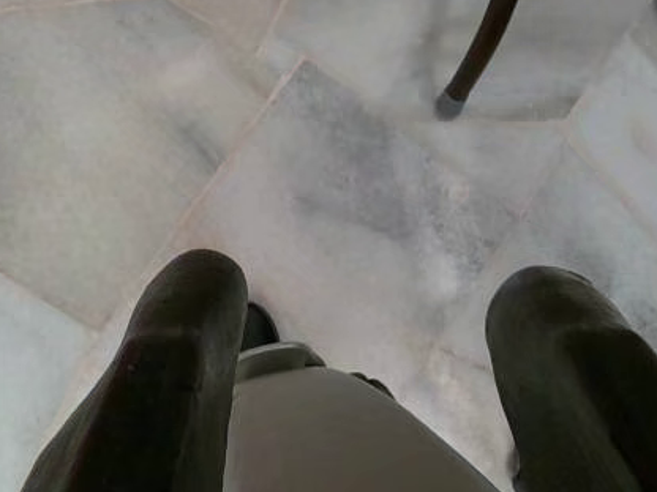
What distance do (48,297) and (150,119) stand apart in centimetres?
19.8

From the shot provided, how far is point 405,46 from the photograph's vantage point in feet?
2.177

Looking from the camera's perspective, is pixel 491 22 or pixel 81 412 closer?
pixel 81 412

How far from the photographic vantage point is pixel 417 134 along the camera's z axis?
0.660 m

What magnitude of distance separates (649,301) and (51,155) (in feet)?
2.050

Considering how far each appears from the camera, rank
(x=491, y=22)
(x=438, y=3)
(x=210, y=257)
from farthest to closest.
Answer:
1. (x=438, y=3)
2. (x=491, y=22)
3. (x=210, y=257)

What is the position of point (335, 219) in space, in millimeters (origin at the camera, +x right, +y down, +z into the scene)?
(6, -25, 645)

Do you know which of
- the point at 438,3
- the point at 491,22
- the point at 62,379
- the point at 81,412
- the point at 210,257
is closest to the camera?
the point at 81,412

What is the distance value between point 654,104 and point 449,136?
230 millimetres

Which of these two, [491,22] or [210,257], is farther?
[491,22]

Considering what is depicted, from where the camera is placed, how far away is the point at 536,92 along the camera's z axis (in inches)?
26.71

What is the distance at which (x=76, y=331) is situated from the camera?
61.1 cm

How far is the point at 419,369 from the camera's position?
0.646 meters

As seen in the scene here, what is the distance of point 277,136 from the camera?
64.5cm

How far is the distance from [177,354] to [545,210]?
64.8 cm

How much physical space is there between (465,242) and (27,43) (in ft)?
1.549

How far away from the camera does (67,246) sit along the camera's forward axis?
2.017 feet

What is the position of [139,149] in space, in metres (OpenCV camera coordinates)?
(-0.184, -0.094, 0.627)

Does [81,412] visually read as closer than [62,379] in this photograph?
Yes

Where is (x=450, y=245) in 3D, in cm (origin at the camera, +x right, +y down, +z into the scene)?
(12.3, 0.0, 65.7)

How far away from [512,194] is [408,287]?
146 mm

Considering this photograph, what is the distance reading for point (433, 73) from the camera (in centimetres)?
66.6

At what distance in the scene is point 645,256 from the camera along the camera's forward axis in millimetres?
682
